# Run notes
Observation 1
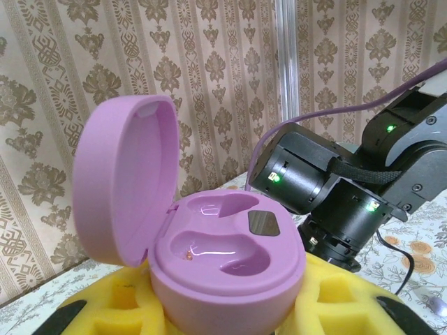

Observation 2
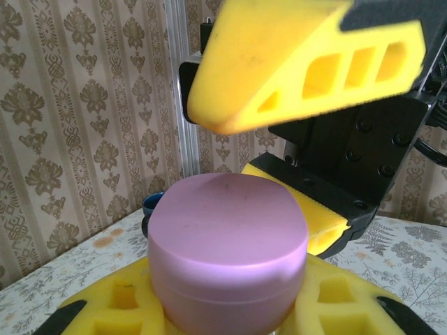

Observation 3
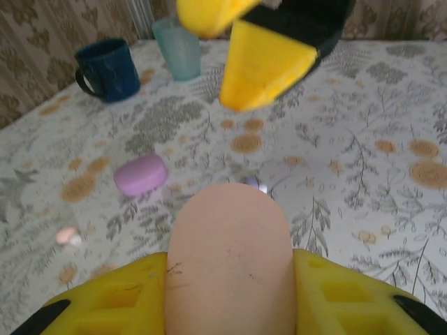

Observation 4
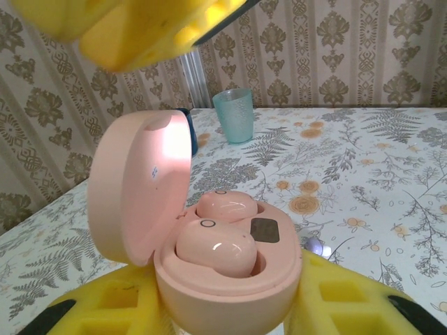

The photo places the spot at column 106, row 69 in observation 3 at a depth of forty-four centimetres.
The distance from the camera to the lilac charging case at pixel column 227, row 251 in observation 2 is five centimetres.
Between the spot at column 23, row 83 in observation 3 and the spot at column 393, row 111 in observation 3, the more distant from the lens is the spot at column 23, row 83 in observation 3.
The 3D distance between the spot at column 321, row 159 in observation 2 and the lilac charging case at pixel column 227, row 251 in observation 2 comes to ten centimetres.
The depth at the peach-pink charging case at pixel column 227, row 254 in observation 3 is eight centimetres.
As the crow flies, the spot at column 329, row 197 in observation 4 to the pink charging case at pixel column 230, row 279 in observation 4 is thirty-four centimetres.
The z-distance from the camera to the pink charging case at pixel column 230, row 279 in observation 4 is six centimetres.
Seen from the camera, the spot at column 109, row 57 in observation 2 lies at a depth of sixty-one centimetres.
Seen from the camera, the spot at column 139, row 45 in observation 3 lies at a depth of seventy-two centimetres.
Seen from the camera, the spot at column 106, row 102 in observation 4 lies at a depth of sixty-one centimetres.
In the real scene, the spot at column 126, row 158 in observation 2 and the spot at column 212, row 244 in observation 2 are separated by sixty-eight centimetres, point to point.
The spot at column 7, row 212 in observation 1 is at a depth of forty-two centimetres.
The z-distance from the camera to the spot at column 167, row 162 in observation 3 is thirty-five centimetres.
